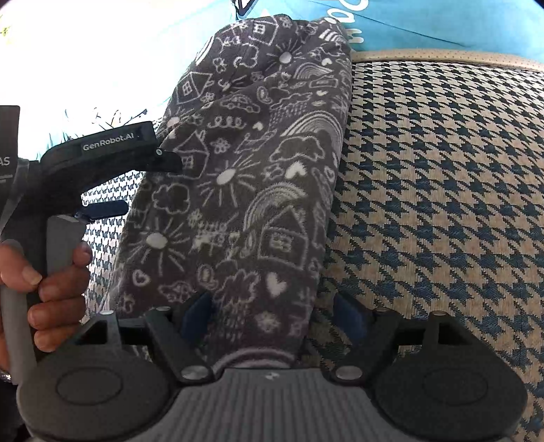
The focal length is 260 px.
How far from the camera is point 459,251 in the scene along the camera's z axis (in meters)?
0.11

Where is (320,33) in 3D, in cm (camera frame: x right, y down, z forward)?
(5.7, -22.4, 24.8)

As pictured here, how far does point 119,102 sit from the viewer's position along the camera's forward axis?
0.54 meters

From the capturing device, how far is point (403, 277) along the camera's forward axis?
0.380 ft

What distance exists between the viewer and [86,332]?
64 mm

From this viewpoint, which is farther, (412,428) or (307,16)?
(307,16)

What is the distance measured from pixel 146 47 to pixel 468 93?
1.883 feet

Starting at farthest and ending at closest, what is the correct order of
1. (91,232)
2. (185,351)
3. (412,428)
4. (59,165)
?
(91,232), (59,165), (185,351), (412,428)

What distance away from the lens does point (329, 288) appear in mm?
130

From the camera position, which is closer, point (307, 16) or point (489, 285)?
point (489, 285)

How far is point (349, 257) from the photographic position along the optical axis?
135 millimetres

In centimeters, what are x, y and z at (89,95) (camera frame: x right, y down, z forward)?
(-52.4, -37.3, 55.2)

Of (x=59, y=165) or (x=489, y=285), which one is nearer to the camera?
(x=489, y=285)

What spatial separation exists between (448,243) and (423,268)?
2.1 cm

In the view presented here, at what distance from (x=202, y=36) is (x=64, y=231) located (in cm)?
41.4

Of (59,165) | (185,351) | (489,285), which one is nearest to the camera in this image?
(185,351)

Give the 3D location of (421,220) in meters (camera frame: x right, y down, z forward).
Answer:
(0.082, -0.001, 0.128)

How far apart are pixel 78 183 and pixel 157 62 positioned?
430 mm

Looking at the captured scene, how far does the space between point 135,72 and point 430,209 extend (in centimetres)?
62.6

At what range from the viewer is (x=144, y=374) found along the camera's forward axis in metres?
0.05

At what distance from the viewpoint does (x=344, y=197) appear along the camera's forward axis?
0.16 meters

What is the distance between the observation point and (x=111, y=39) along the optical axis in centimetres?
42.4

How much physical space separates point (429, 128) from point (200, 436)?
0.698 ft
